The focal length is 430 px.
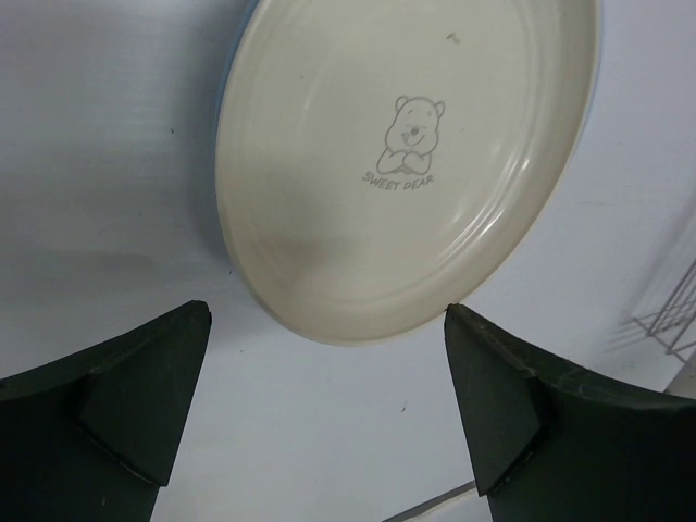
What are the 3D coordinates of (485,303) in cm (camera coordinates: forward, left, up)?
(33.0, -11.3, -3.0)

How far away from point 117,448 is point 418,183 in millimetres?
187

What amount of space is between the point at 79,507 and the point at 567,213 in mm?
333

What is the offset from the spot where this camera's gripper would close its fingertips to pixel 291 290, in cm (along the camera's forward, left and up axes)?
(5.8, 1.8, 0.4)

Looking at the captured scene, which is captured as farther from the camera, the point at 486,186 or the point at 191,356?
the point at 486,186

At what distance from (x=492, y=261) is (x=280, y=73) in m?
0.17

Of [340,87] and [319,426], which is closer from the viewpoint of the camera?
[340,87]

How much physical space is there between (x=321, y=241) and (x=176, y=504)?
0.696ft

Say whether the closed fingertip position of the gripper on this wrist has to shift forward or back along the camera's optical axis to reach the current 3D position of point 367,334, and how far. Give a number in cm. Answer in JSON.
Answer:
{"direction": "forward", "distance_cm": 7.4}

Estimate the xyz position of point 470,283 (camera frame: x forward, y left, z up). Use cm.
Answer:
(26.3, -8.0, -1.1)

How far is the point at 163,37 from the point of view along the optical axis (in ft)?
0.47

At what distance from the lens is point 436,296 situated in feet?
0.84

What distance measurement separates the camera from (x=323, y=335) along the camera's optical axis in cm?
20.4

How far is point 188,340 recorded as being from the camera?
0.439ft

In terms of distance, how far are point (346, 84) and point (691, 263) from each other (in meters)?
0.52

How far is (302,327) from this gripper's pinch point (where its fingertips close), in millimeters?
50

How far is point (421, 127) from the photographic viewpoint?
0.21m

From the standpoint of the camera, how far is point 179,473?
0.27m

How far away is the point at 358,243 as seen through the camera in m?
0.23

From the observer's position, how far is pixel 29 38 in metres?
0.13

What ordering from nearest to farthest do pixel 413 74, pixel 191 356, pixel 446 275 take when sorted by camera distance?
1. pixel 191 356
2. pixel 413 74
3. pixel 446 275

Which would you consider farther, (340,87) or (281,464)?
(281,464)

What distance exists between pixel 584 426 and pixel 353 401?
268 millimetres

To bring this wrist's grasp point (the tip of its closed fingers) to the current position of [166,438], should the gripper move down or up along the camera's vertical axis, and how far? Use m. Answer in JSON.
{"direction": "down", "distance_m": 0.031}

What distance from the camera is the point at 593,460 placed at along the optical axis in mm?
62

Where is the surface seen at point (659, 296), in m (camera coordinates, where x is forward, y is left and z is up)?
(0.500, -0.379, -0.037)

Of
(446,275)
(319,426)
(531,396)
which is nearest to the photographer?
(531,396)
